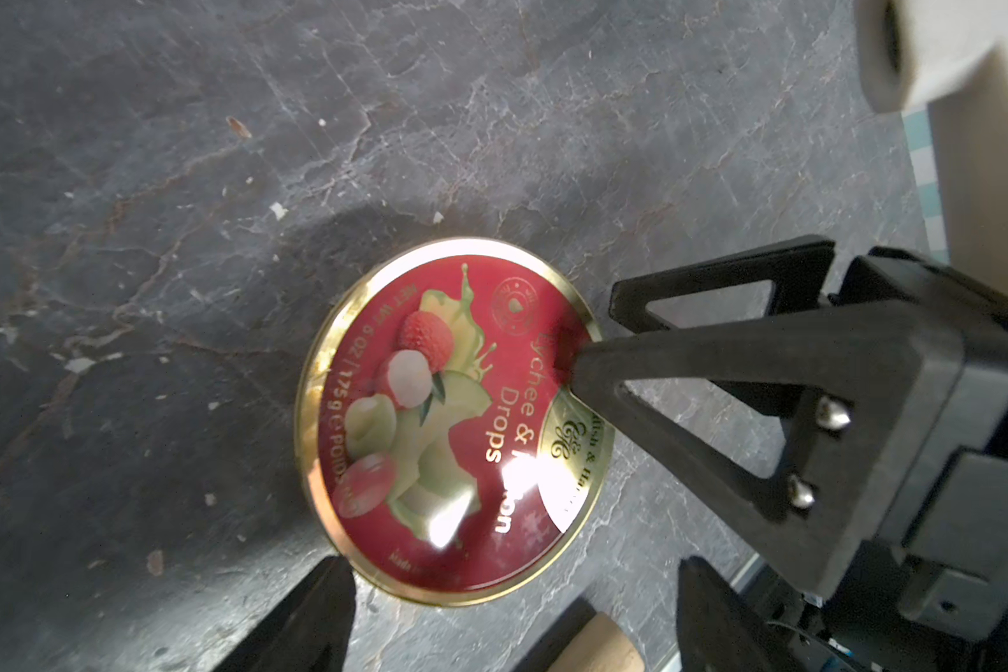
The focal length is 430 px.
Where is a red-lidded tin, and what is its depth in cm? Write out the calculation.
Position in the image: (453, 454)
Endpoints: (425, 245), (477, 602)
Span in the image = sqrt((477 - 425)^2 + (602 - 245)^2) = 361 px
Real span: about 9.5 cm
Depth = focal length * real span / span in the image = 430 * 9.5 / 361 = 11.3 cm
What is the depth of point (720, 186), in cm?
23.9
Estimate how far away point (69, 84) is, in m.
0.114
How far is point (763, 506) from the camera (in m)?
0.110
